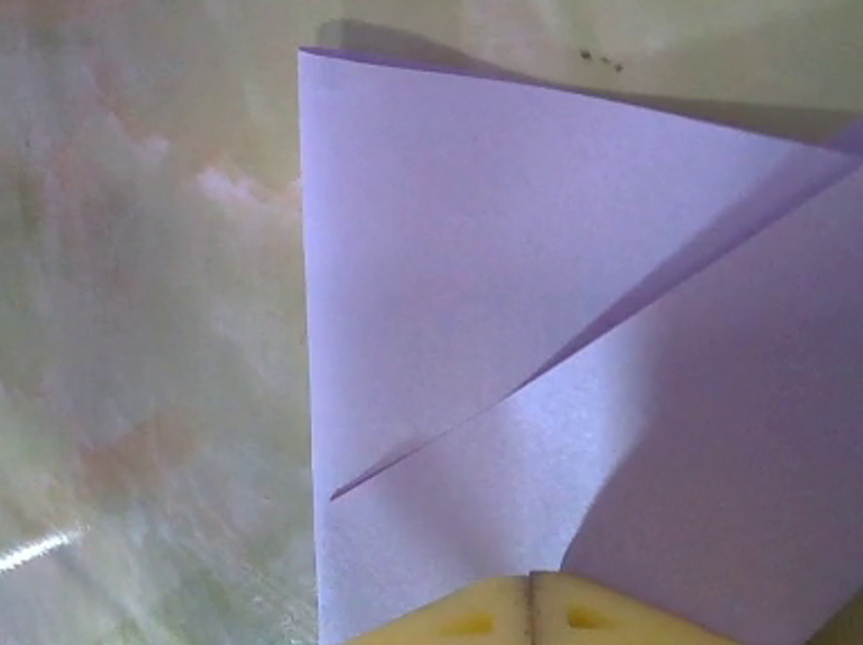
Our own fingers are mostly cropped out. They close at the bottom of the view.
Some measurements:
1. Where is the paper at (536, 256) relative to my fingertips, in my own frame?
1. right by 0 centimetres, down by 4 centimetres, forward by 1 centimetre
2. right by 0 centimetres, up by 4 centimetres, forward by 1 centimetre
2.
